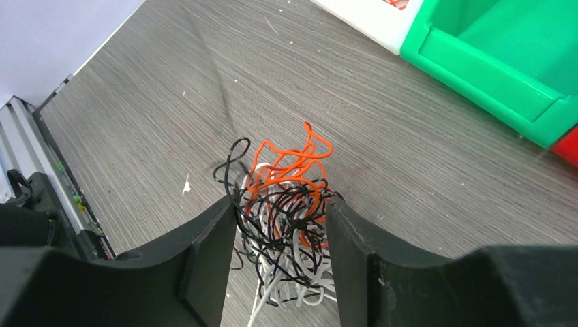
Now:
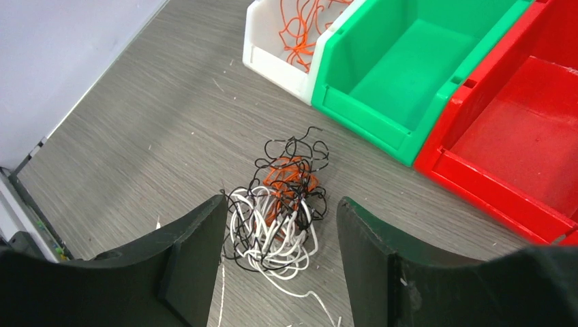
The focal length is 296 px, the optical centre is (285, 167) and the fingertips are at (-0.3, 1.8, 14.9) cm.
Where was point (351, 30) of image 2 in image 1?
out of view
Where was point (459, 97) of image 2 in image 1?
out of view
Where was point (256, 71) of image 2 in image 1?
[325, 9]
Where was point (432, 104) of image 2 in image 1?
out of view
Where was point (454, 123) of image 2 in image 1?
out of view
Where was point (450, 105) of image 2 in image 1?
out of view
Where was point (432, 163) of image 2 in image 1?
out of view
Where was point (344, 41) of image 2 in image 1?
out of view
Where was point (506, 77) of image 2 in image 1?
out of view
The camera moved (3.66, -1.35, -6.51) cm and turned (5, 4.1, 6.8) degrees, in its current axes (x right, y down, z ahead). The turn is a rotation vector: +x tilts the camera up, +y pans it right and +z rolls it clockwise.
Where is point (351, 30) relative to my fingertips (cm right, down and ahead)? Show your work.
Same point in image 1: out of view, so can't triangulate
Depth ≈ 27.3 cm
Right of the camera = (x − centre x) × depth / focal length = (351 − 285) × 27.3 / 296 = 6.1 cm
Down from the camera = (y − centre y) × depth / focal length = (30 − 167) × 27.3 / 296 = -12.6 cm
Offset = (right, down, depth) − fingertips = (6.1, -12.6, 27.3) − (-0.3, 1.8, 14.9) = (6.4, -14.4, 12.4) cm
Between the fingers? no
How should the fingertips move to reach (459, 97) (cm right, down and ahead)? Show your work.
Same point in image 1: out of view, so can't triangulate
Depth ≈ 20.9 cm
Right of the camera ≈ 12.5 cm
Down from the camera ≈ -5.0 cm
Offset = (right, down, depth) − fingertips = (12.5, -5.0, 20.9) − (-0.3, 1.8, 14.9) = (12.8, -6.8, 6.0) cm
Between the fingers? no
